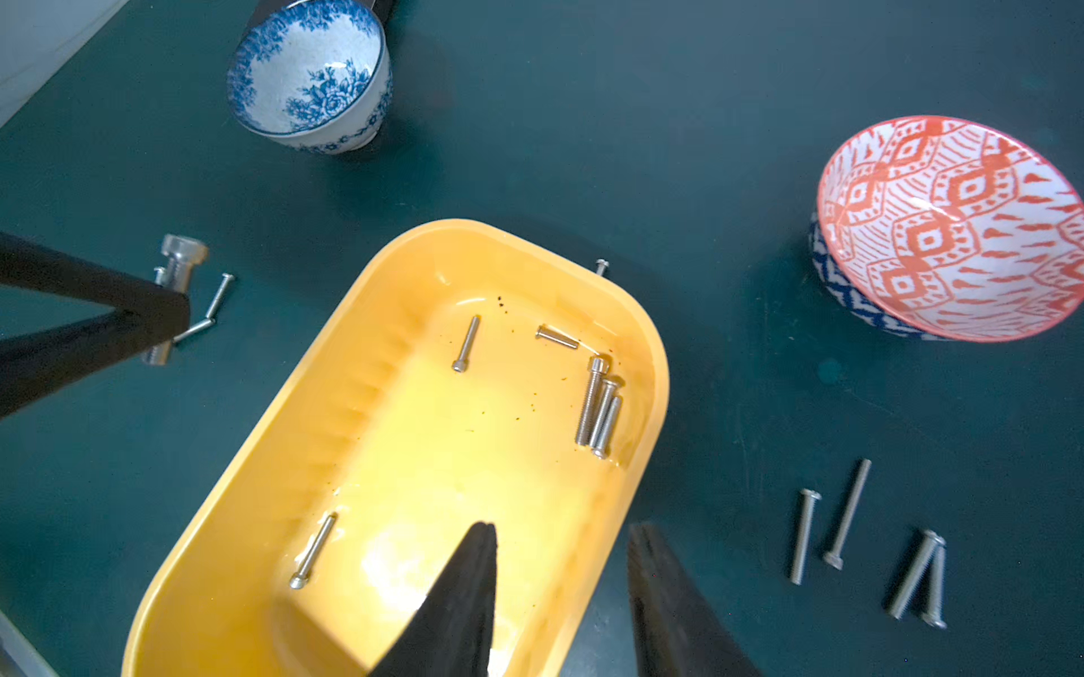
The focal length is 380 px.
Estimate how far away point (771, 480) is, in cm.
21.0
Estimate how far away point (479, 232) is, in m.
0.20
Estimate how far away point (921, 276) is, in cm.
22.1
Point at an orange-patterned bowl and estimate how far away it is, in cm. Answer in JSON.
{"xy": [950, 215], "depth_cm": 22.1}
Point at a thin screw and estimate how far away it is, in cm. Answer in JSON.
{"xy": [811, 497], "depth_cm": 20.4}
